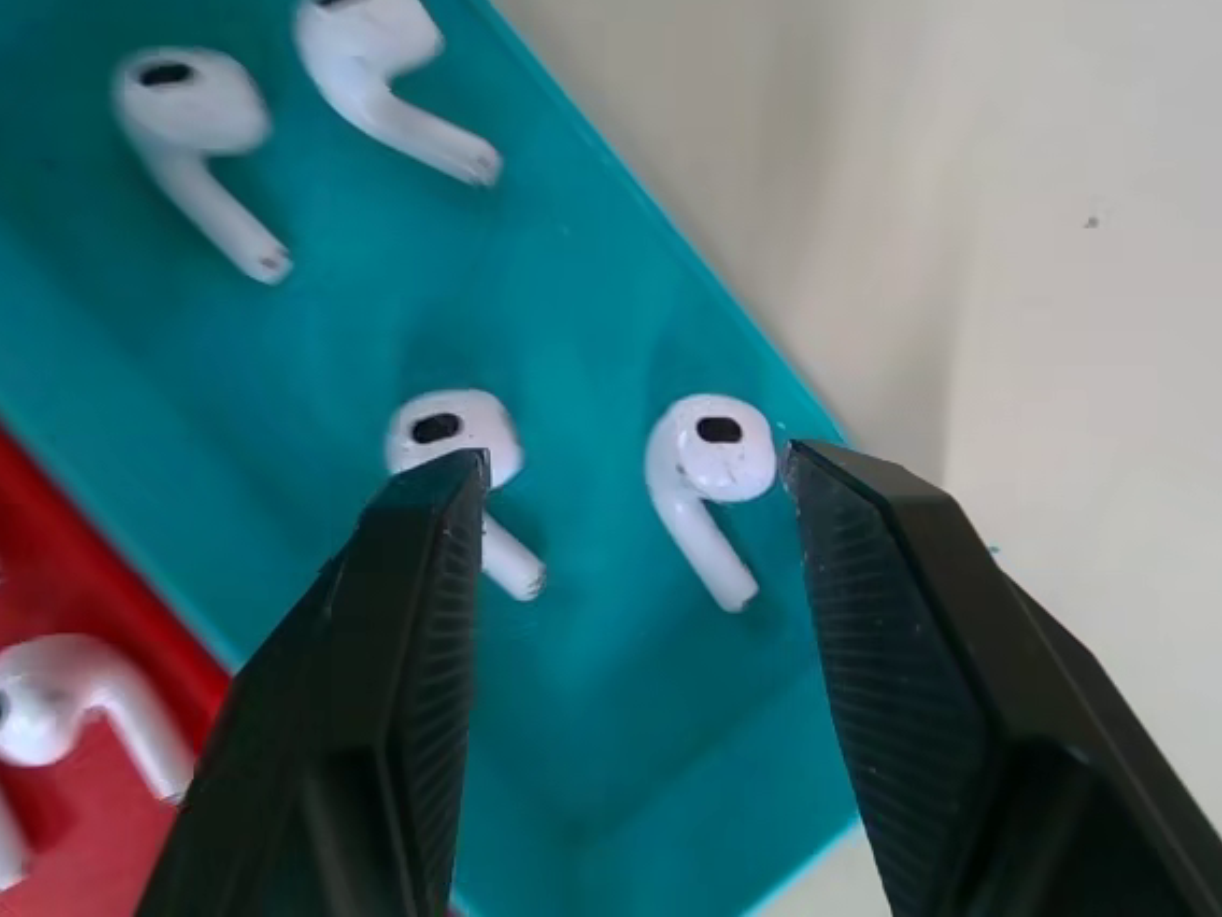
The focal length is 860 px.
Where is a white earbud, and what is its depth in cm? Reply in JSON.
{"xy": [364, 29], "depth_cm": 11.1}
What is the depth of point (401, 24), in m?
0.113
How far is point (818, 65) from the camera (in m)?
0.131
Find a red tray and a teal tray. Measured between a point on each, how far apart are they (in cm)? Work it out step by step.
Red tray: at (93, 821), depth ≈ 12.8 cm
Teal tray: at (657, 771), depth ≈ 13.3 cm
Gap across the image ≈ 8.6 cm
Depth gap = 13.3 - 12.8 = 0.5 cm
Straight-line distance = sqrt(gap across the image^2 + depth gap^2) = sqrt(8.6^2 + 0.5^2) = 8.6 cm
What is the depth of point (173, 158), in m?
0.115
